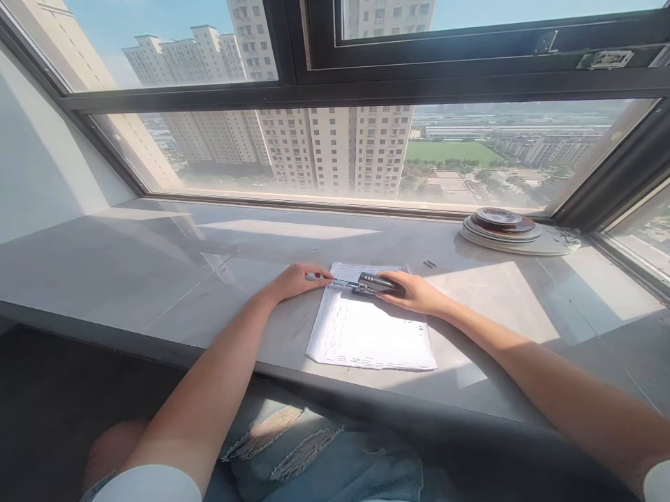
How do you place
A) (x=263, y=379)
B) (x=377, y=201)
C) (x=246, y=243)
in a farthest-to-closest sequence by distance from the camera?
1. (x=377, y=201)
2. (x=246, y=243)
3. (x=263, y=379)

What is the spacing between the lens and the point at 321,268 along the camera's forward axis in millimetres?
470

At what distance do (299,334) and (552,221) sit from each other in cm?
89.6

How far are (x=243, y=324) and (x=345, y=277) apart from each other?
0.810 ft

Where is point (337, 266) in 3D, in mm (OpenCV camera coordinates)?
(8, 53, 555)

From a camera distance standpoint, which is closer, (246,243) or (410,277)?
(410,277)

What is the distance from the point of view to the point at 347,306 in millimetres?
444

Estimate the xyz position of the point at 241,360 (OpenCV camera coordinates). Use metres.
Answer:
(-0.144, 0.224, 0.338)

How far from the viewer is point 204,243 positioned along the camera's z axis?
687mm

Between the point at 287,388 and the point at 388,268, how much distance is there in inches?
17.27

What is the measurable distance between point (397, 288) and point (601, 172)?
0.73 m

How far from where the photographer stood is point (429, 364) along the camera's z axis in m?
0.34

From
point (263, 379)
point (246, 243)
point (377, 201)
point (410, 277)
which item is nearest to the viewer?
point (410, 277)

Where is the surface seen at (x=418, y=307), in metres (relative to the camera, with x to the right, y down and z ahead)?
(0.152, 0.138, 0.391)

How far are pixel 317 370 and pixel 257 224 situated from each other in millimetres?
646

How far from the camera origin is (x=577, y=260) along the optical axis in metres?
0.55

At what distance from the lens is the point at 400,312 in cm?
42.4

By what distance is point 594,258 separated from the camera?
556 mm

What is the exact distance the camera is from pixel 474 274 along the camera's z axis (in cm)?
51.4

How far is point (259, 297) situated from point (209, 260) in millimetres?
303

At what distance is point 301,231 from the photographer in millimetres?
727

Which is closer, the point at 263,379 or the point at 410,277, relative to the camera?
the point at 410,277
